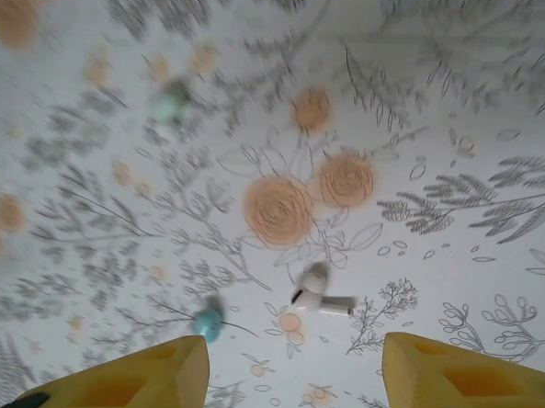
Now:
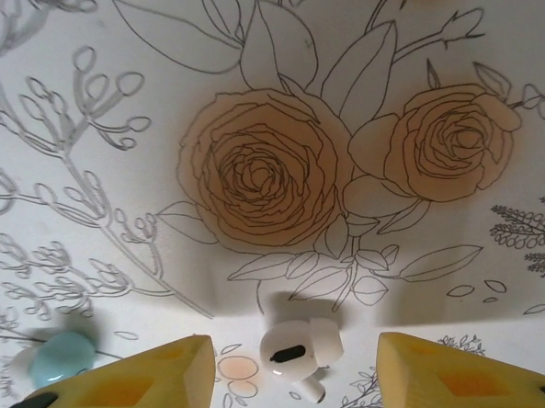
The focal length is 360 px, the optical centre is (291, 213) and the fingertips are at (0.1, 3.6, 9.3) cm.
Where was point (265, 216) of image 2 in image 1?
[282, 229]
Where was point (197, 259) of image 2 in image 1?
[259, 257]
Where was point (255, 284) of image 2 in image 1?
[285, 266]
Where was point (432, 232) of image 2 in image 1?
[355, 221]
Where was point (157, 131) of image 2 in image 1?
[236, 202]
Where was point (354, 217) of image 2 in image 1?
[318, 221]
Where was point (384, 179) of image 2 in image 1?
[324, 201]
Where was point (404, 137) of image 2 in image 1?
[326, 181]
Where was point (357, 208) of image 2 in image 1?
[318, 216]
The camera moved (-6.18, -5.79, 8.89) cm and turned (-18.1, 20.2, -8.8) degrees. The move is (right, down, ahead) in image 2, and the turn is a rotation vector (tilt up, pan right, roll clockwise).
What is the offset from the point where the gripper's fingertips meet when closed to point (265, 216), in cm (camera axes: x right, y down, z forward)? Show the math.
Match in image 1: (282, 229)
Lens distortion: small
Without the rotation = (282, 229) rotated by (18.1, -20.2, 8.8) degrees = (151, 96)
Disparity in y = 96 - 216 = -120 px
Pixels from centre = 96 - 213 = -117 px
Depth = (focal length * move down - pixels from centre * move ahead) / disparity = (360 * (-5.79) - (-117) * 8.89) / (-120) = (-2084.4 - (-1040.13)) / (-120) = -1044.27 / (-120) = 8.7 cm
Right of the camera = (x - centre x) * depth / focal length = (265 - 291) * 8.7 / 360 = -0.6 cm
Down from the camera = (y - centre y) * depth / focal length = (216 - 213) * 8.7 / 360 = 0.1 cm
From the fingertips = (right, down, depth) - fingertips = (-0.6, 0.1, 8.7) - (0.1, 3.6, 9.3) = (-0.7, -3.5, -0.6) cm
Between the fingers? no
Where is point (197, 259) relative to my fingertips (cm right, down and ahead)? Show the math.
Match in image 1: (259, 257)
Lens distortion: small
Without the rotation = (259, 257) rotated by (18.1, -20.2, 8.8) degrees = (121, 123)
Disparity in y = 123 - 259 = -136 px
Pixels from centre = 123 - 213 = -90 px
Depth = (focal length * move down - pixels from centre * move ahead) / disparity = (360 * (-5.79) - (-90) * 8.89) / (-136) = (-2084.4 - (-800.1)) / (-136) = -1284.3 / (-136) = 9.4 cm
Right of the camera = (x - centre x) * depth / focal length = (197 - 291) * 9.4 / 360 = -2.5 cm
Down from the camera = (y - centre y) * depth / focal length = (259 - 213) * 9.4 / 360 = 1.2 cm
From the fingertips = (right, down, depth) - fingertips = (-2.5, 1.2, 9.4) - (0.1, 3.6, 9.3) = (-2.6, -2.4, 0.1) cm
Between the fingers? no
